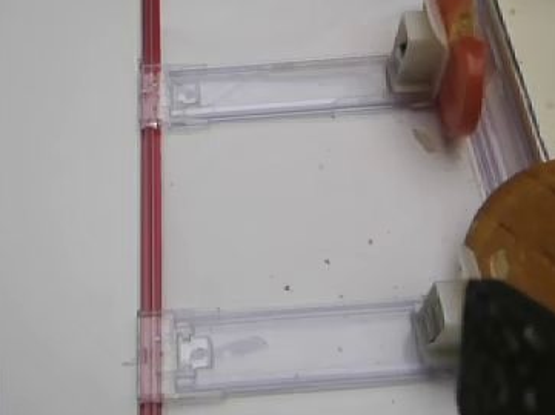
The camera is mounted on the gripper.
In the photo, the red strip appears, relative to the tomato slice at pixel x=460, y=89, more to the left.
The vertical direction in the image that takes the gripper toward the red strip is down.
